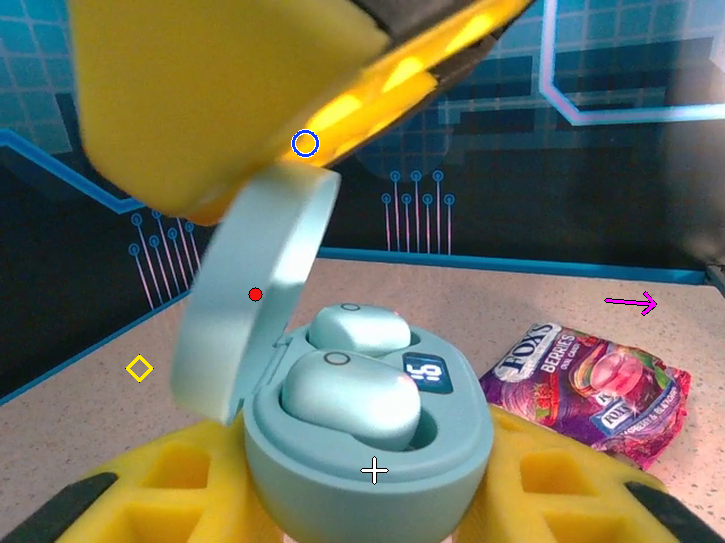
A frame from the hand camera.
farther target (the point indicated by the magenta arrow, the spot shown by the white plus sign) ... The point indicated by the magenta arrow
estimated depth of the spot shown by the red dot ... 5.2 cm
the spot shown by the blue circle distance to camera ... 6.2 cm
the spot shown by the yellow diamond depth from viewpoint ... 49.0 cm
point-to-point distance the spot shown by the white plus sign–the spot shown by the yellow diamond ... 51.1 cm
